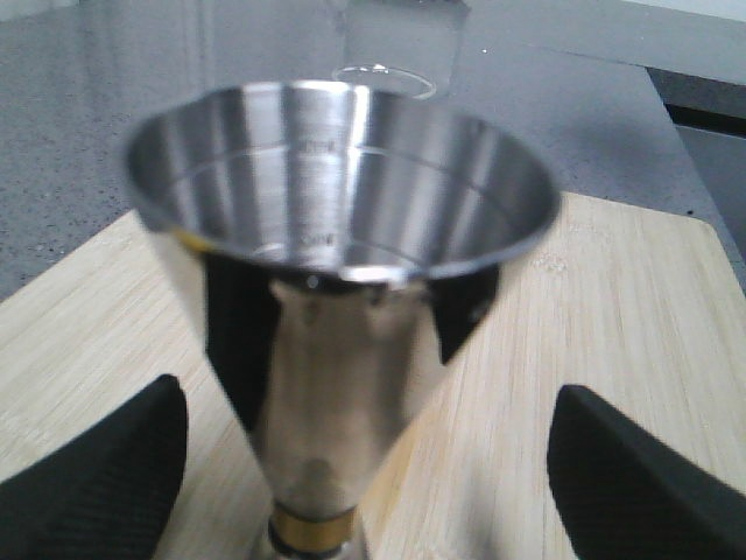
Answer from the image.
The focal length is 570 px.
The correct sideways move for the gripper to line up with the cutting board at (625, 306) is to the right.
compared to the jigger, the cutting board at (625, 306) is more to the right in this shot.
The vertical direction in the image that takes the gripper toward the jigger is up.
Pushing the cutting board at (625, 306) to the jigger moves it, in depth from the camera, closer
